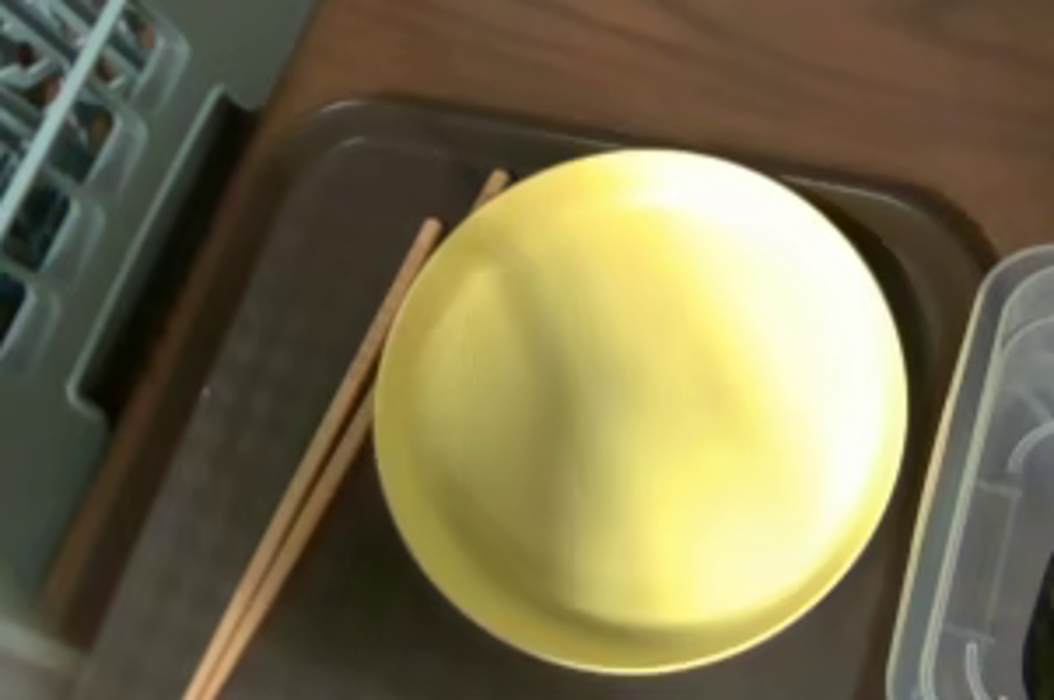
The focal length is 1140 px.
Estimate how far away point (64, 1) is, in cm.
56.8
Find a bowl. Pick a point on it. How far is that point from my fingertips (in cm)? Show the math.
Where the fingertips would meet: at (450, 643), depth ~ 9.5 cm
Bowl: at (646, 358), depth ~ 41.4 cm
Ahead = object depth - fingertip depth = 41.4 - 9.5 = 31.9 cm
Right of the fingertips ~ 7.0 cm
Down from the fingertips ~ 1.3 cm
Total distance = sqrt(ahead**2 + right**2 + down**2) = sqrt(31.9**2 + 7.0**2 + 1.3**2) = 32.7 cm
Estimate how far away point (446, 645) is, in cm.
39.9
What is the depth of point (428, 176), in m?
0.480
